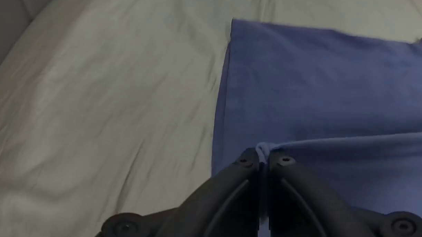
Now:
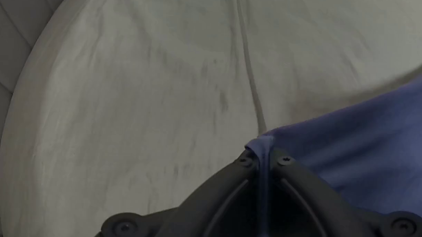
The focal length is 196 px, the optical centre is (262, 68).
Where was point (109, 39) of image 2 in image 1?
[145, 4]
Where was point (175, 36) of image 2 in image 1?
[206, 21]
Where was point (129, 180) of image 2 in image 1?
[130, 121]
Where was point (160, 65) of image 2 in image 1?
[187, 39]
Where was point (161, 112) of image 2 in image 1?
[178, 75]
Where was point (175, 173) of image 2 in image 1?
[175, 125]
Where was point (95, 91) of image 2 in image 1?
[121, 43]
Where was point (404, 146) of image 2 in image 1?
[370, 162]
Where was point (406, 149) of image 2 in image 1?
[371, 165]
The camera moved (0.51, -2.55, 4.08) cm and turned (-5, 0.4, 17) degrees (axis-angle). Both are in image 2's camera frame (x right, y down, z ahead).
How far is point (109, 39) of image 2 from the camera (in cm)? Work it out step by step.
In image 1: (145, 4)
Lens distortion: too large to triangulate
Depth by eye ≈ 24.4 cm
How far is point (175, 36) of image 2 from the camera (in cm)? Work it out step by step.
In image 1: (206, 21)
Lens distortion: too large to triangulate
Depth by eye ≈ 23.7 cm
